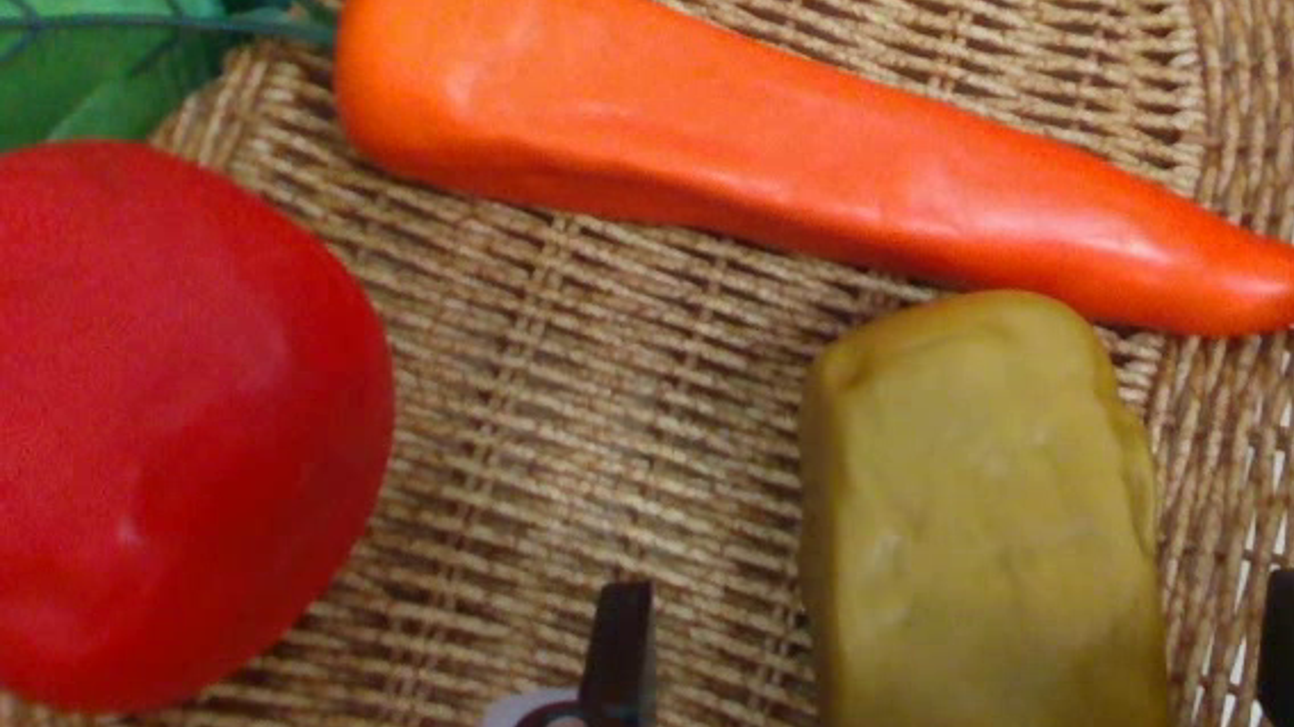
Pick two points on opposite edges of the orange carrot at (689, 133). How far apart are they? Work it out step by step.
True size ≈ 17.0 cm
Opposite edges: (342, 25), (1293, 322)
Apparent size = √((1293 - 342)² + (322 - 25)²) = 996 px
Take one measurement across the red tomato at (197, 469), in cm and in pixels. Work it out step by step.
True size ≈ 7.6 cm
Opposite edges: (197, 167), (197, 691)
Apparent size = 691 - 167 = 524 px
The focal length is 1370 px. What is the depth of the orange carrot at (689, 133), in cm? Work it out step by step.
Distance = focal length · true size / apparent size = 1370 · 17.0 / 996 = 23.4 cm
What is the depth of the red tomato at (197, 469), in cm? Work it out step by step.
Distance = focal length · true size / apparent size = 1370 · 7.6 / 524 = 19.9 cm
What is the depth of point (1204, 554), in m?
0.243
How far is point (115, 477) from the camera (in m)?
0.177
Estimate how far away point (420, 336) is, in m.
0.252
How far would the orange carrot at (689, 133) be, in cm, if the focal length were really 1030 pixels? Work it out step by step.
Distance = focal length · true size / apparent size = 1030 · 17.0 / 996 = 17.6 cm
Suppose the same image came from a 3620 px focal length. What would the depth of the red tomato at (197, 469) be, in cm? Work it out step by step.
Distance = focal length · true size / apparent size = 3620 · 7.6 / 524 = 52.5 cm
